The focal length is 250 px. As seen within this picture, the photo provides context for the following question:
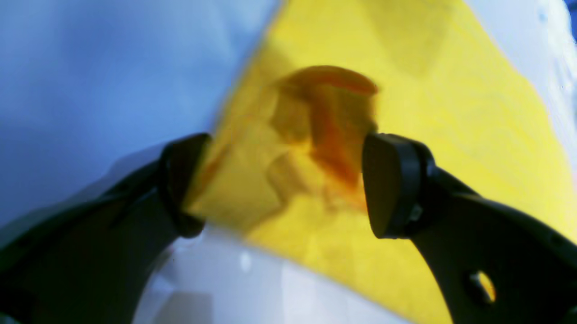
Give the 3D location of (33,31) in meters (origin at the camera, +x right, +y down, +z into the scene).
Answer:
(-0.096, -0.049, 0.088)

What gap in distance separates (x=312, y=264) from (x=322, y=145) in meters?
0.064

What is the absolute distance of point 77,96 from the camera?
9.1 cm

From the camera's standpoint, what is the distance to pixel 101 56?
96mm

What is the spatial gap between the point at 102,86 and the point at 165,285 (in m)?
0.084

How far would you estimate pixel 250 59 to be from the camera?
12.6cm

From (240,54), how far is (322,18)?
0.061 metres

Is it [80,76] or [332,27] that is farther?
[332,27]

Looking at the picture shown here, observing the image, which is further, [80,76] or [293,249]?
[293,249]

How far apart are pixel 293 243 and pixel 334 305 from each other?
0.141 feet

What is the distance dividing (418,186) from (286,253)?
0.076 meters

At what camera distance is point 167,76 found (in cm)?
10.7

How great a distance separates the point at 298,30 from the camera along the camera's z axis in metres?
0.142

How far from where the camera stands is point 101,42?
0.317ft

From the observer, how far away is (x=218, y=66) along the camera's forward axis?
0.118 metres

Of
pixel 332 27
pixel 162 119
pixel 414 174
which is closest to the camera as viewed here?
pixel 414 174

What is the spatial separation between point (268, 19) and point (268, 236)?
0.381ft

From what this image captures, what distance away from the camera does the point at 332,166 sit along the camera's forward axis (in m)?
0.136

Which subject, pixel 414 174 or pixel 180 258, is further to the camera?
pixel 180 258

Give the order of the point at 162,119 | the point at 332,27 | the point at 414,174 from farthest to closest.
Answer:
the point at 332,27
the point at 162,119
the point at 414,174

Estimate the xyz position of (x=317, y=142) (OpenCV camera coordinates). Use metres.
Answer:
(0.013, -0.012, 0.133)

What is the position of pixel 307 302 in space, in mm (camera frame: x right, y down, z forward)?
(7, 72, 127)

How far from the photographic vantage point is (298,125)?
0.129m
